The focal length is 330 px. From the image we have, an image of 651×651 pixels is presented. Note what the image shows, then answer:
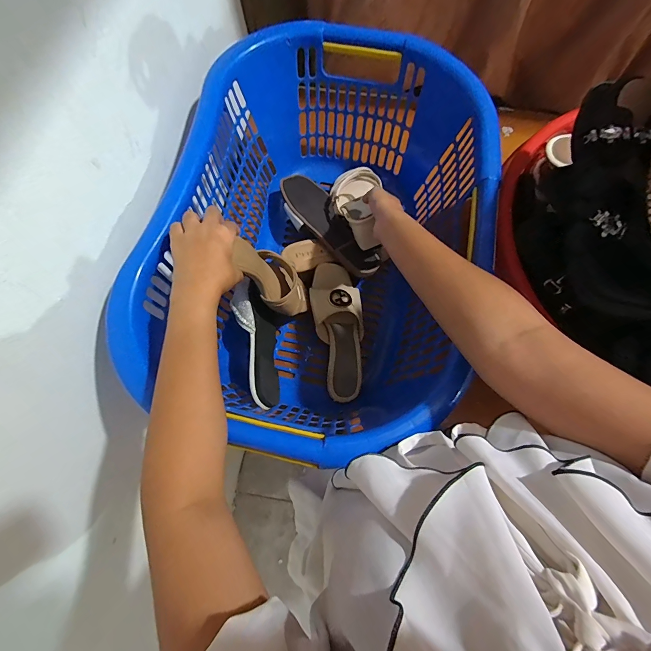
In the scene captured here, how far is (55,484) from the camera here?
37.7 centimetres

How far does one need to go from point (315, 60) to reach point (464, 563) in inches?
25.96

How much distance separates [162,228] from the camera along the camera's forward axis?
39.6 centimetres

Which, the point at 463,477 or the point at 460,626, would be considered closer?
the point at 460,626

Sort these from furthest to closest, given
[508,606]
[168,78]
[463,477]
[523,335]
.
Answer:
[168,78]
[523,335]
[463,477]
[508,606]

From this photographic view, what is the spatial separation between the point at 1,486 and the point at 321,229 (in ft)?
1.68

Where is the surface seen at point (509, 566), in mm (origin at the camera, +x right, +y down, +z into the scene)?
(91, 119, 164)

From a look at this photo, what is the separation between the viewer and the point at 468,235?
0.41 metres

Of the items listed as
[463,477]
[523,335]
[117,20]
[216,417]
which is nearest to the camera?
[463,477]

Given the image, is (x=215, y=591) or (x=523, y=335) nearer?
(x=215, y=591)

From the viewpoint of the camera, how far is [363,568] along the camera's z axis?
202mm

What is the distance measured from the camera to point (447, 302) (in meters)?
0.33

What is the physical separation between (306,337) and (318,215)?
216mm

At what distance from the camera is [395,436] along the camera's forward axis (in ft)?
1.05

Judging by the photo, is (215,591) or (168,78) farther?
(168,78)

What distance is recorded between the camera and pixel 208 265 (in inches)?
13.22

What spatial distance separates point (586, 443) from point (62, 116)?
1.692 feet

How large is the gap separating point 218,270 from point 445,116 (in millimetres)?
473

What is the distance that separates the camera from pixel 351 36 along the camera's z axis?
501 millimetres

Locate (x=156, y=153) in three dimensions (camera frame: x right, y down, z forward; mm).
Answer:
(-232, -236, 454)

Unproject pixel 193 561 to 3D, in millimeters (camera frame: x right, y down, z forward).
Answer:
(-91, 163, 228)

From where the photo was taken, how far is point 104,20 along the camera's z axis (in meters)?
0.34

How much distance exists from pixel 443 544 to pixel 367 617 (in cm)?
5.6
